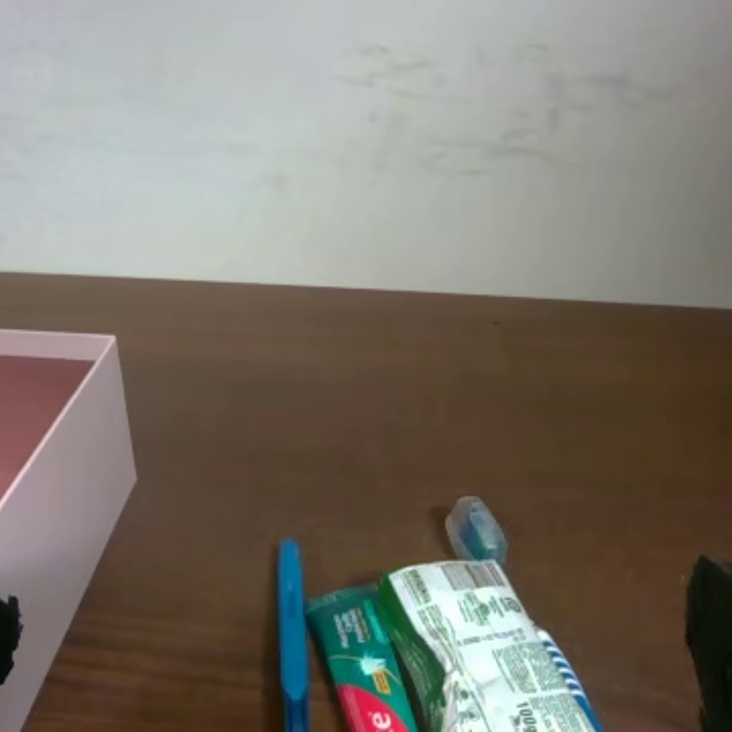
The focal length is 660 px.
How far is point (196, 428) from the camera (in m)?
0.423
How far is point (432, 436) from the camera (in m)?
0.422
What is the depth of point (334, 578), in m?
0.318
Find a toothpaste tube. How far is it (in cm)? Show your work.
Pixel: (350, 633)
Opposite edges: (330, 674), (393, 656)
Apparent size = √((393 - 330)² + (674 - 656)²) = 66 px
Real size ≈ 2.6 cm
Depth = focal length × real size / apparent size = 660 × 2.6 / 66 = 26.0 cm
